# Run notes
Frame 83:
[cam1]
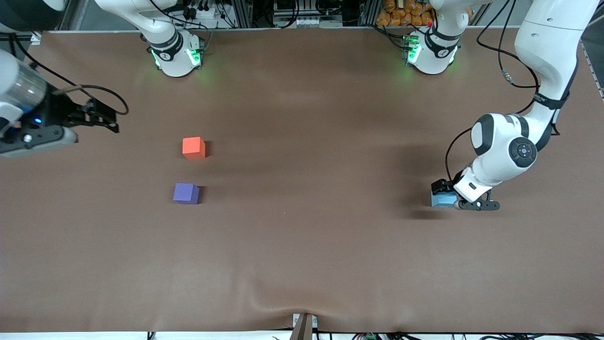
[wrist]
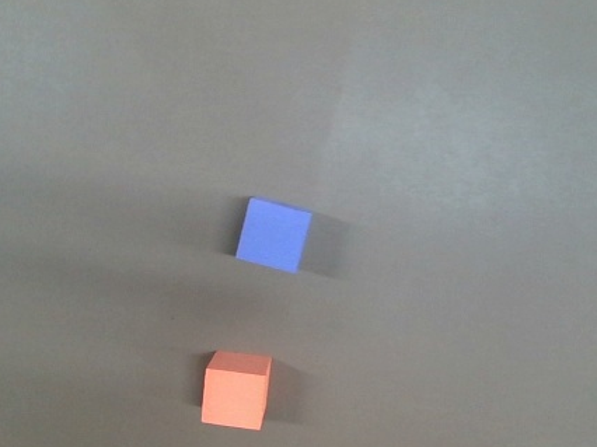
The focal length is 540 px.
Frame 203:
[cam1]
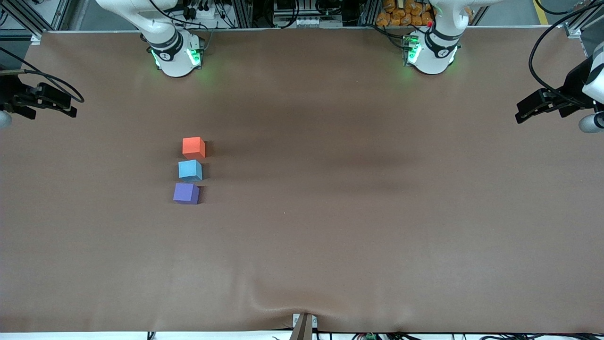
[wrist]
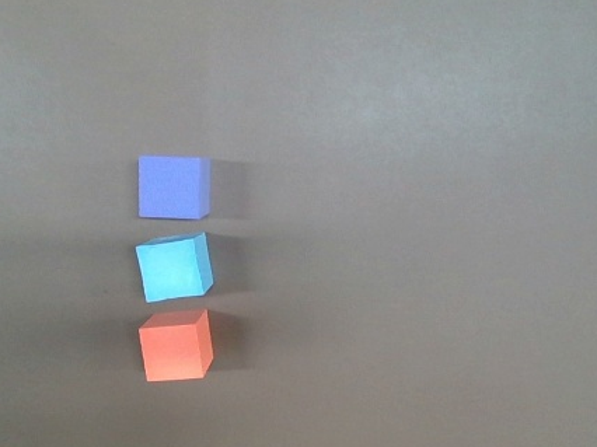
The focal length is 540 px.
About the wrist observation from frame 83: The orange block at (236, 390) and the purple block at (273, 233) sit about 6.5 in from each other.
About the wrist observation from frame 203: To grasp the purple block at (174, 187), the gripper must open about 2.8 in.
